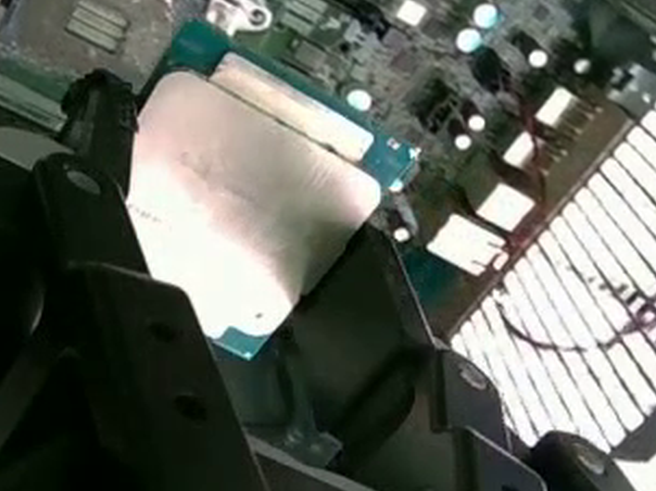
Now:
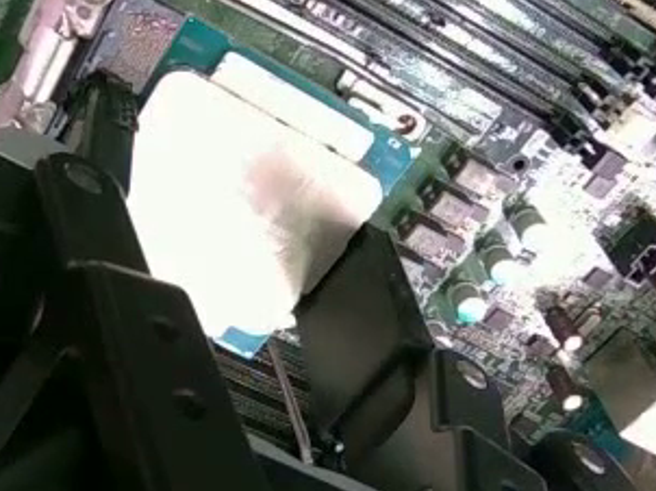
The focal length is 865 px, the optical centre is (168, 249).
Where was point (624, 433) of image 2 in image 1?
[430, 247]
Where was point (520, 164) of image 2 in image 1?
[344, 47]
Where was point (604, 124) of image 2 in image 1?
[396, 13]
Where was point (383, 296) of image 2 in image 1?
on the gripper
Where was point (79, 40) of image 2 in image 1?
out of view
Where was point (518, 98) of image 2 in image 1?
out of view
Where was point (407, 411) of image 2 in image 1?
on the gripper
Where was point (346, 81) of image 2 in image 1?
out of view
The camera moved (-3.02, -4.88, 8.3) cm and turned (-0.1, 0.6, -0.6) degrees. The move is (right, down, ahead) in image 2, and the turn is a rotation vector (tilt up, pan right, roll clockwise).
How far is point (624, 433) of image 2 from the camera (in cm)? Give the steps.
Match in image 1: (430, 247)
Lens distortion: small
Corrected for the turn = (430, 247) rotated by (0.1, -0.6, 0.6) degrees = (420, 248)
Disparity in x = 420 - 624 = -204 px
Pixels from centre = 420 - 168 = 252 px
Depth = (focal length * move right - pixels from centre * move ahead) / disparity = (865 * (-3.02) - 252 * 8.3) / (-204) = (-2612.3 - 2091.6) / (-204) = -4703.9 / (-204) = 23.1 cm
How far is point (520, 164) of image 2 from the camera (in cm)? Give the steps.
Match in image 1: (344, 47)
Lens distortion: small
Corrected for the turn = (344, 47) rotated by (0.1, -0.6, 0.6) degrees = (337, 48)
Disparity in x = 337 - 520 = -183 px
Pixels from centre = 337 - 168 = 169 px
Depth = (focal length * move right - pixels from centre * move ahead) / disparity = (865 * (-3.02) - 169 * 8.3) / (-183) = (-2612.3 - 1402.7) / (-183) = -4015 / (-183) = 21.9 cm
